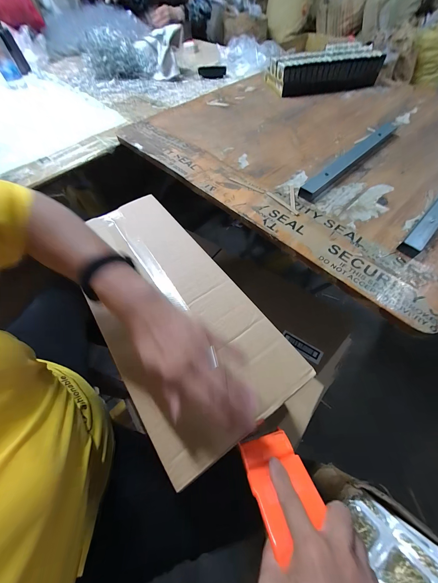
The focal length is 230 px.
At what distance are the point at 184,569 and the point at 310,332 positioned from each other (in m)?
0.899

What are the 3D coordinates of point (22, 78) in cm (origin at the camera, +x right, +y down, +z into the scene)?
(-82.4, -89.2, 94.7)

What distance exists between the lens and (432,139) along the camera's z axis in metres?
0.603

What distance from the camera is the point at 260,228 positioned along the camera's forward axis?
43.9 centimetres

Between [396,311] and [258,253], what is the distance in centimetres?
110.2

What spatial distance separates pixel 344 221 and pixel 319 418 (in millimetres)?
1181

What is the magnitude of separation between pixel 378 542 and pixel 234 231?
4.698ft

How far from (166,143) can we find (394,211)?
574 mm

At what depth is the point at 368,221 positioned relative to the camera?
44.0cm

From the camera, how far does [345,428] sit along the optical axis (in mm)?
1153

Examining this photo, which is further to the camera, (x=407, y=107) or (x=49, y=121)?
(x=49, y=121)

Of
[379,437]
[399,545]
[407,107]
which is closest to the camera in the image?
[399,545]

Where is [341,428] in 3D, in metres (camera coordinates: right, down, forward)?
(0.631, 0.707, 1.163)

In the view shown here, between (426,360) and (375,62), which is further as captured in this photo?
(426,360)

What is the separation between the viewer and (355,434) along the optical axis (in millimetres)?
1093

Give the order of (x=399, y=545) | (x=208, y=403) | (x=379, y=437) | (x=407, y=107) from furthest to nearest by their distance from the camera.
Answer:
(x=379, y=437), (x=407, y=107), (x=399, y=545), (x=208, y=403)

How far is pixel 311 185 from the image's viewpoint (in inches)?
18.27

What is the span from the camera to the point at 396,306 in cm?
34.2

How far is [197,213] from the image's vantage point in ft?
4.839

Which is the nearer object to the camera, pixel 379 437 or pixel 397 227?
pixel 397 227

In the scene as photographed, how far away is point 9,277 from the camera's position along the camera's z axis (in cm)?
65.7

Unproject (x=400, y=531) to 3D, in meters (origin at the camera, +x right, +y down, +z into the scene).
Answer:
(0.331, 0.439, 0.413)

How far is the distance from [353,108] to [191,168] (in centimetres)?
57.0
